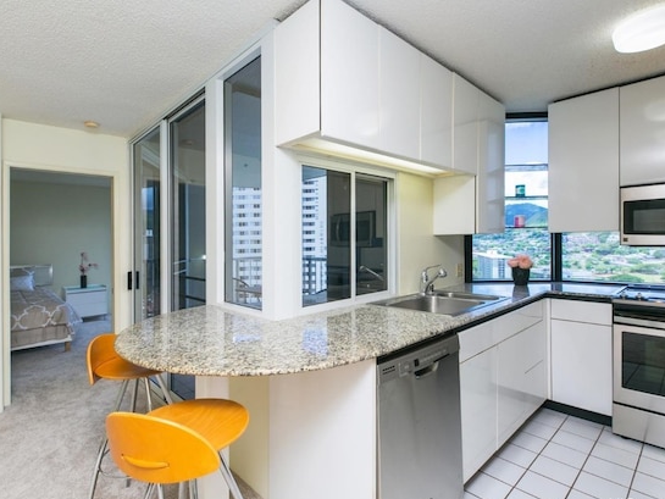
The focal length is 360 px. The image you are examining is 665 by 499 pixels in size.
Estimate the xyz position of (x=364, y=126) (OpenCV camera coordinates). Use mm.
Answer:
(149, -593, 1739)

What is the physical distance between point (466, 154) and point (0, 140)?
147 inches

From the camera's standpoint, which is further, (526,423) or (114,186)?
(114,186)

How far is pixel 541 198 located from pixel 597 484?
2.20 m

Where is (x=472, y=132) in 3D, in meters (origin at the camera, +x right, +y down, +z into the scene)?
(1.00, -0.84, 2.62)

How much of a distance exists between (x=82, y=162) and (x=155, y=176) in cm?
92

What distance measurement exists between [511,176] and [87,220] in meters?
6.91

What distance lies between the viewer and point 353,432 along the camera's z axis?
56.4 inches

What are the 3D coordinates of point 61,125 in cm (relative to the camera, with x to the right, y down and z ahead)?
(-251, -115, 322)

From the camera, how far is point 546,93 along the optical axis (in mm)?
2885

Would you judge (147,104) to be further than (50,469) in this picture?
Yes

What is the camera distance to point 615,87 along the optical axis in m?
2.76

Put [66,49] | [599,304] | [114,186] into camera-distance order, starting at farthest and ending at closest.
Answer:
[114,186] → [599,304] → [66,49]

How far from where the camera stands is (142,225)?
3514 mm

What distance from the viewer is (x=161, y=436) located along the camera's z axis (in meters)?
0.98

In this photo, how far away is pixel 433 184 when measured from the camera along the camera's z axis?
2974mm

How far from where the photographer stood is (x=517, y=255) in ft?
10.7

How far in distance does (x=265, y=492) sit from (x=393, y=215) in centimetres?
188

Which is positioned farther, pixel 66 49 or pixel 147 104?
pixel 147 104

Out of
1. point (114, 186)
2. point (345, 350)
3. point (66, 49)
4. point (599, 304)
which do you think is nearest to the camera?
point (345, 350)

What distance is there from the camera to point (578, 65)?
95.7 inches

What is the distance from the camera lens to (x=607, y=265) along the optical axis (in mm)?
3122

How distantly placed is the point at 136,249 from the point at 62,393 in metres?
1.47
